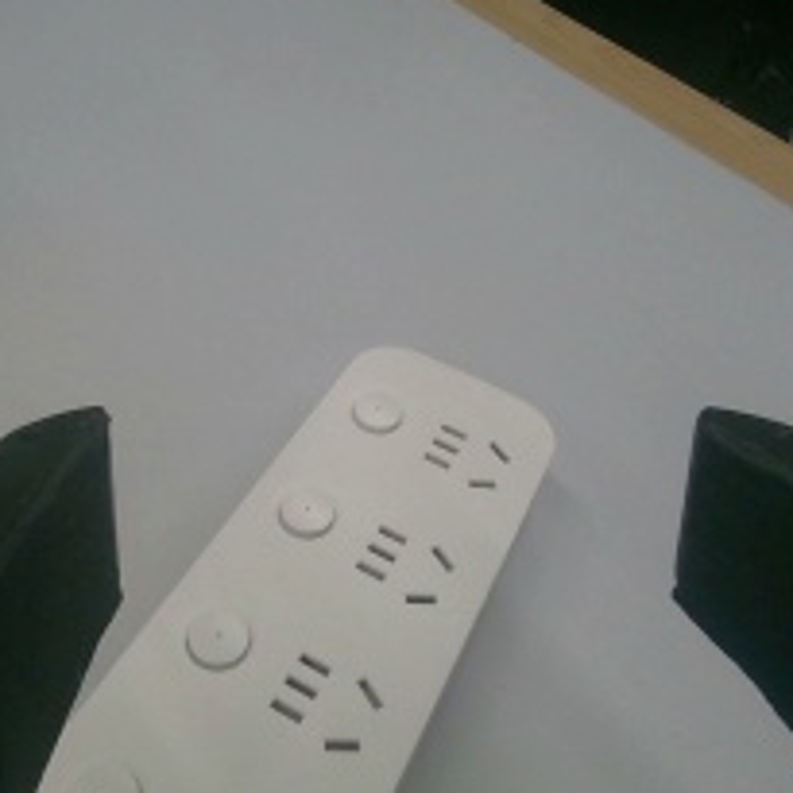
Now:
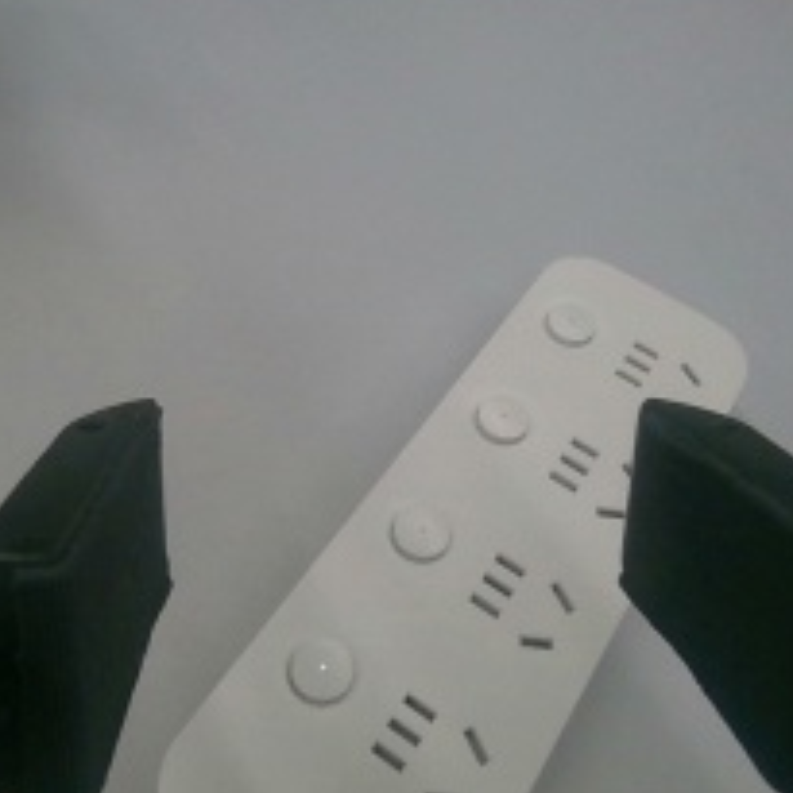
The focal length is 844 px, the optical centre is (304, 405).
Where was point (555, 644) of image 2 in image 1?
[361, 749]
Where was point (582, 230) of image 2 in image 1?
[403, 321]
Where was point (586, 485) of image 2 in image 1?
[394, 572]
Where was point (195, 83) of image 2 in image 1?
[14, 204]
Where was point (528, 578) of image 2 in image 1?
[332, 679]
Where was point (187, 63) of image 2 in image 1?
[7, 187]
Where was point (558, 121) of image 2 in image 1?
[379, 222]
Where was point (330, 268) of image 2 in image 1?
[147, 376]
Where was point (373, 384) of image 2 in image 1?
[189, 490]
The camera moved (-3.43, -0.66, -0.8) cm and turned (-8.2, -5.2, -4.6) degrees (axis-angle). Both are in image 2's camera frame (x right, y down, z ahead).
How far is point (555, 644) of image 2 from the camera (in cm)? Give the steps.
Match in image 1: (361, 749)
Lens distortion: small
Without the rotation = (361, 749) rotated by (8.2, 5.2, 4.6) degrees = (412, 624)
Shift in x = 412 - 555 = -143 px
Pixels from centre = 412 - 304 = 108 px
Depth = (focal length * move right - pixels from centre * move ahead) / shift = (844 * (-3.43) - 108 * (-0.8)) / (-143) = (-2894.92 - (-86.4)) / (-143) = -2808.52 / (-143) = 19.6 cm
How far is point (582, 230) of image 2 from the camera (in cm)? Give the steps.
Match in image 1: (403, 321)
Lens distortion: small
Without the rotation = (403, 321) rotated by (8.2, 5.2, 4.6) degrees = (497, 206)
Shift in x = 497 - 582 = -85 px
Pixels from centre = 497 - 304 = 193 px
Depth = (focal length * move right - pixels from centre * move ahead) / shift = (844 * (-3.43) - 193 * (-0.8)) / (-85) = (-2894.92 - (-154.4)) / (-85) = -2740.52 / (-85) = 32.2 cm
